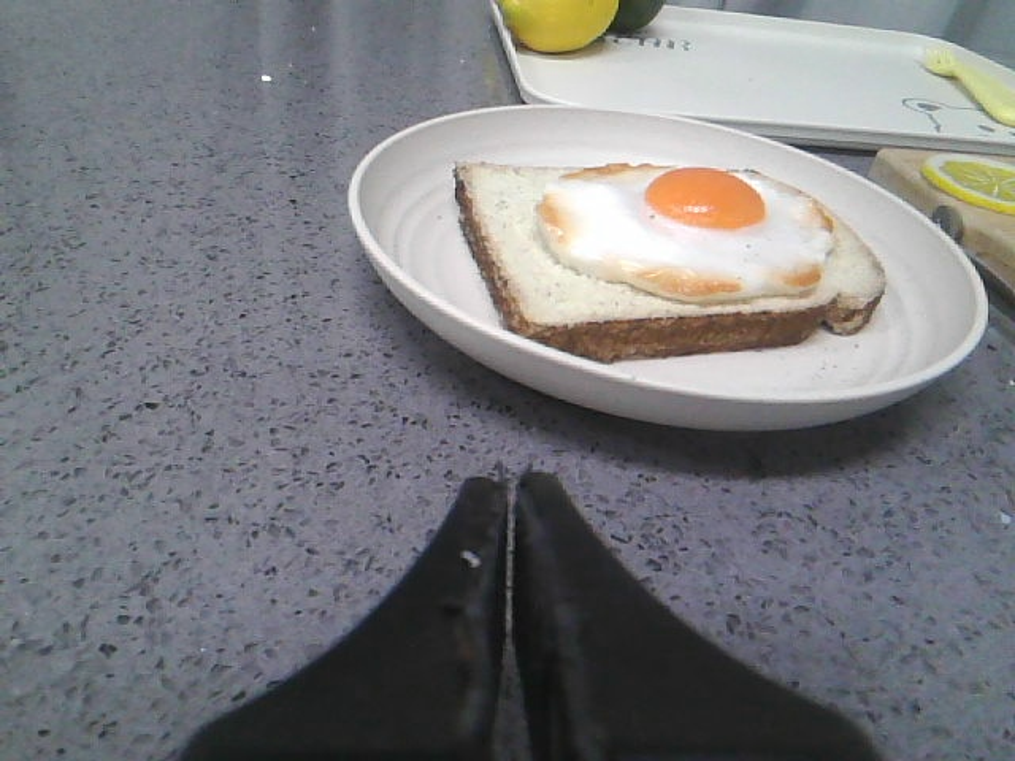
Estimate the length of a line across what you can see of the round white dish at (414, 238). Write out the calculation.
Physical size: about 17.8 cm
Edges: (349, 211), (983, 329)
Apparent size = sqrt((983 - 349)^2 + (329 - 211)^2) = 645 px
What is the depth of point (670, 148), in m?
0.335
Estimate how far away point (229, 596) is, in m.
0.151
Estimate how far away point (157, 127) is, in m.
0.339
